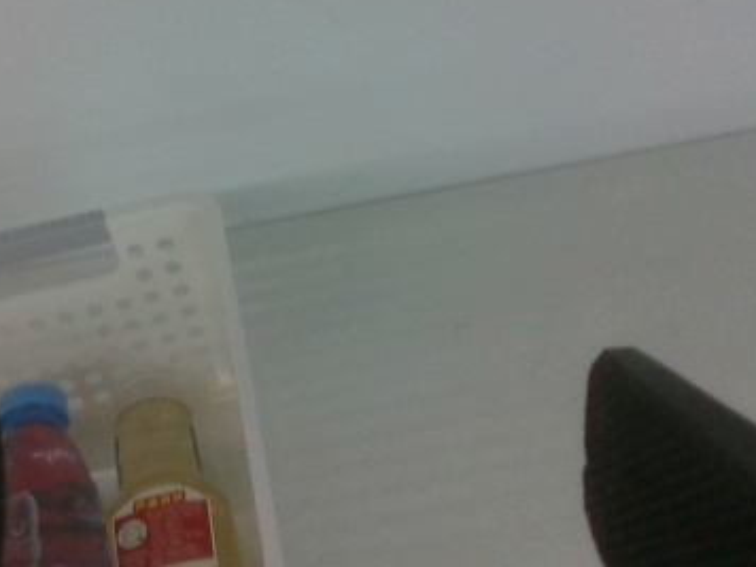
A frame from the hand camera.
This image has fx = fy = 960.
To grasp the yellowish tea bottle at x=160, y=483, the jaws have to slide left.
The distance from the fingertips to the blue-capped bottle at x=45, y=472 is 0.316 metres.
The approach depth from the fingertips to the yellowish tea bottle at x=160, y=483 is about 0.262 metres.
